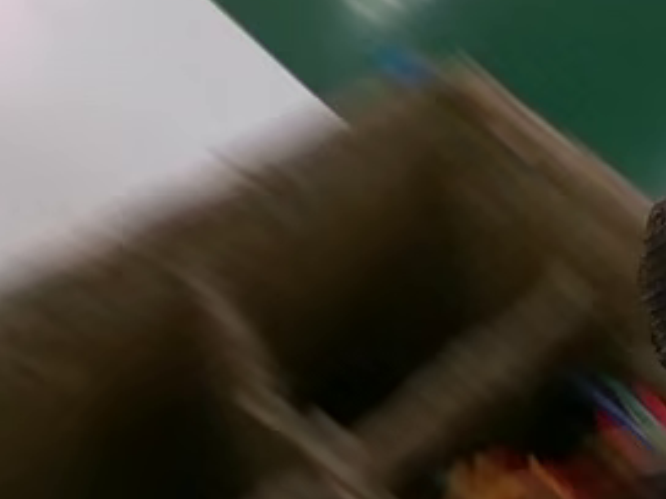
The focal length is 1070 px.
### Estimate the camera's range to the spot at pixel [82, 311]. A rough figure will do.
About 28 cm

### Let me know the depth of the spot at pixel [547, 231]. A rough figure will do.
About 31 cm

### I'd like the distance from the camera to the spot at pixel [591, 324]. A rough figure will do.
About 31 cm

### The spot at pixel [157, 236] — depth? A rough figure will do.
About 28 cm

